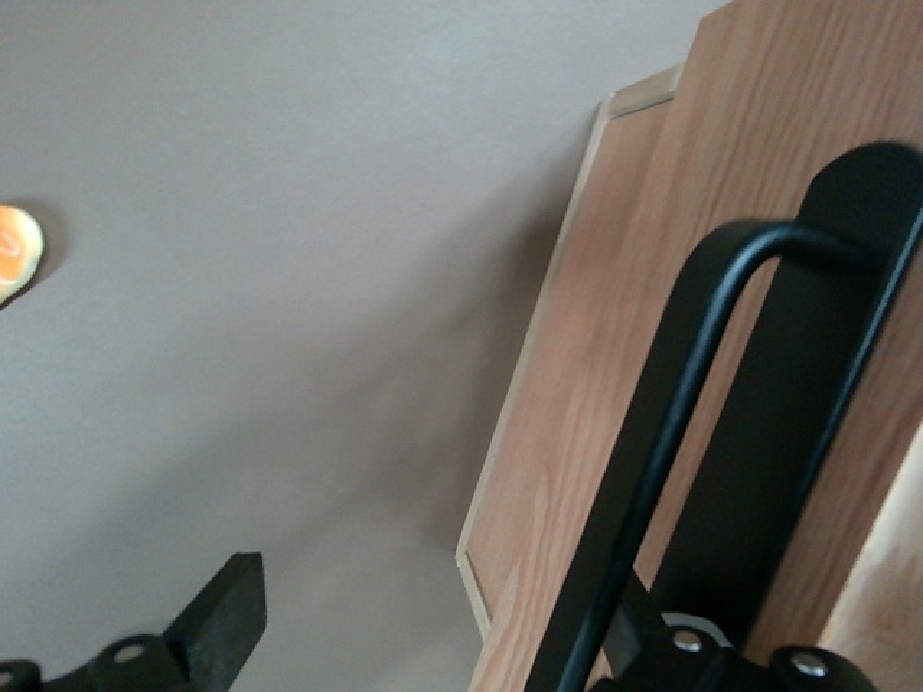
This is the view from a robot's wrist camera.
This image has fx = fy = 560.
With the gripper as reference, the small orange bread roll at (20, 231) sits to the left.
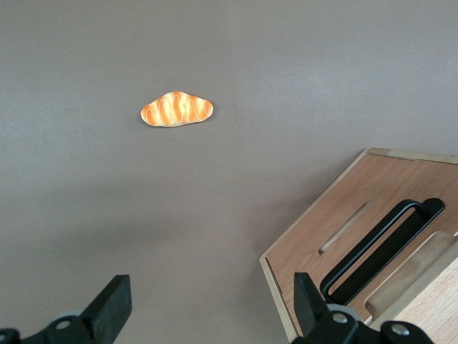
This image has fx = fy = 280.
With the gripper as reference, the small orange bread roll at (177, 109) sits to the left.
